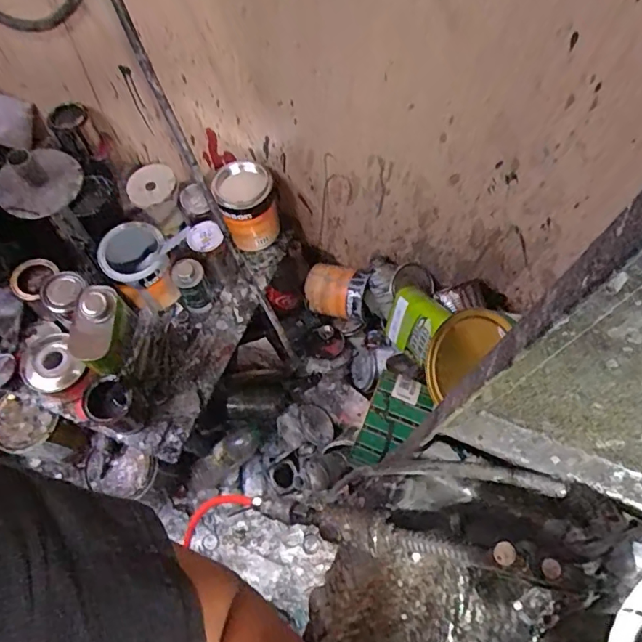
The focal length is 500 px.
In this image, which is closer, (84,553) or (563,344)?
(84,553)

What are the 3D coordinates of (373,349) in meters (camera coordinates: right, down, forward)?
(0.110, 0.060, 1.049)

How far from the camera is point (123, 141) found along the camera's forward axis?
101.4 cm

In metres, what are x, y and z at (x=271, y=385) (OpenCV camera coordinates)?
(-0.114, 0.149, 1.153)

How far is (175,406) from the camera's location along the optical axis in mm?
846

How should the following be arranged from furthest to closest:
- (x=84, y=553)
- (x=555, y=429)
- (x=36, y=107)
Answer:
(x=36, y=107) > (x=555, y=429) > (x=84, y=553)

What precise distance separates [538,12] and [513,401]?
17.75 inches

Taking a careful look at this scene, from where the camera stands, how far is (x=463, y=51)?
607 mm

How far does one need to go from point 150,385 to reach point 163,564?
64.3 cm

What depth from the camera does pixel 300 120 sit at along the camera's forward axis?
804 mm

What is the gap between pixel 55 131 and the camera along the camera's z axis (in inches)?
36.66

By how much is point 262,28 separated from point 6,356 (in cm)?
69.5

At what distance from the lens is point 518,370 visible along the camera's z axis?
0.278 m

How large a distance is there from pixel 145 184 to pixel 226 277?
22.6 cm

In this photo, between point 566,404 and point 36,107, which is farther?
point 36,107

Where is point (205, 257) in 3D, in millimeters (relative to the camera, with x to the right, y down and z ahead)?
(-200, -110, 871)

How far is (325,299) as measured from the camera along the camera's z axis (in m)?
1.064

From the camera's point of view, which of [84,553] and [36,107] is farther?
[36,107]

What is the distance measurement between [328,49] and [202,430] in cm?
86.8

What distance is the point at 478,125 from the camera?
2.245 ft

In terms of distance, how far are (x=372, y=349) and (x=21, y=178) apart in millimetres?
684

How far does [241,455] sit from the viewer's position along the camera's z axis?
3.811 feet

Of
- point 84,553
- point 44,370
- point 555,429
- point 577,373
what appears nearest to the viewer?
point 84,553
